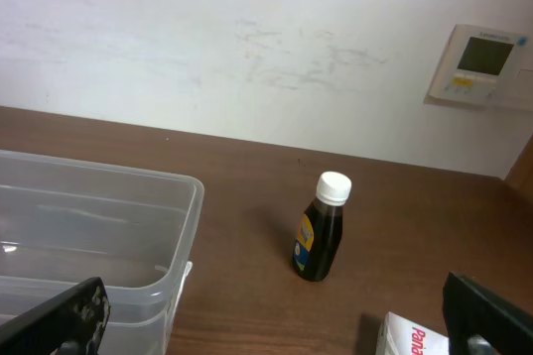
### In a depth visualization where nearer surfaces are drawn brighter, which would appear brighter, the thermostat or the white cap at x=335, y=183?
the white cap

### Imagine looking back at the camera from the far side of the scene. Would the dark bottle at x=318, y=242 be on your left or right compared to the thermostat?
right

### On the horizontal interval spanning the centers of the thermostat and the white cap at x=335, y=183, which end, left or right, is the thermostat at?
right

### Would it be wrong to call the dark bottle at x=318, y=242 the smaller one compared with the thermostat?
no

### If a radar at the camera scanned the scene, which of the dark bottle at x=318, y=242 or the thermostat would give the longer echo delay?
the thermostat

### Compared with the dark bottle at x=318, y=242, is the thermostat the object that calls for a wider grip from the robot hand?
yes

